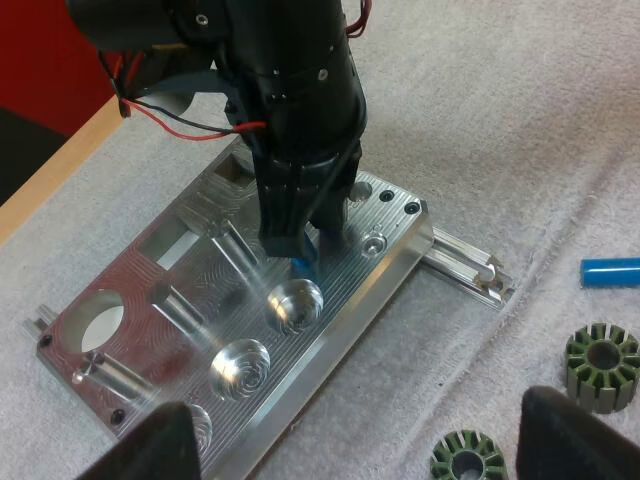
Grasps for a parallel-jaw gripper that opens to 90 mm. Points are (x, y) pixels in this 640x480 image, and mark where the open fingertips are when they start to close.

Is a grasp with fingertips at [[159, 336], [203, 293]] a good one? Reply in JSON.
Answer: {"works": true}

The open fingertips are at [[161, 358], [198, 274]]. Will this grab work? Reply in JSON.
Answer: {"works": true}

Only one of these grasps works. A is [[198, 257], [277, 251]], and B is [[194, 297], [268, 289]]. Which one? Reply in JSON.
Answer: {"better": "A", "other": "misses"}

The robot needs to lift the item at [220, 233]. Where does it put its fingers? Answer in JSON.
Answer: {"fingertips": [[215, 271], [261, 237]]}

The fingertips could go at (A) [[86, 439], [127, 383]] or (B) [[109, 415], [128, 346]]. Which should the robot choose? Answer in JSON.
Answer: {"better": "B", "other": "finger_hits_object"}

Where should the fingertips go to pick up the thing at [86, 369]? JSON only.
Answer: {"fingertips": [[99, 406], [139, 353]]}

